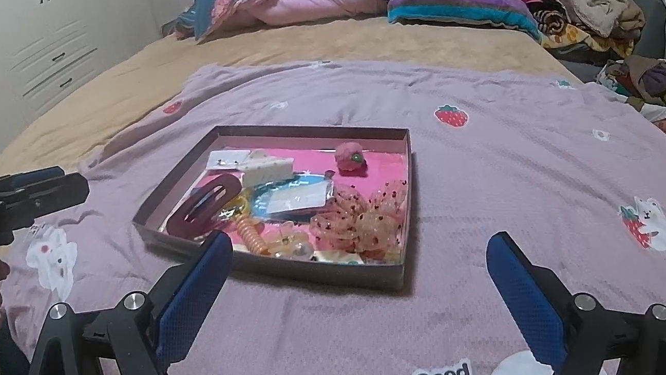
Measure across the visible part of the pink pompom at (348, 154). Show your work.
True span ≈ 4.1 cm
Opposite edges: (346, 142), (353, 173)
Span in pixels = sqrt((353 - 346)^2 + (173 - 142)^2) = 32 px
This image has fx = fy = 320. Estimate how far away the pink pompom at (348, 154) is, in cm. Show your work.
Depth = focal length * true span / span in pixels = 320 * 4.1 / 32 = 41.0 cm
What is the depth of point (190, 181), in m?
0.403
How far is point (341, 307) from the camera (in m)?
0.249
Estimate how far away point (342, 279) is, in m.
0.260
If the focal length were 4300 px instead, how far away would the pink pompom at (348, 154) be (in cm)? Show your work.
Depth = focal length * true span / span in pixels = 4300 * 4.1 / 32 = 550.9 cm
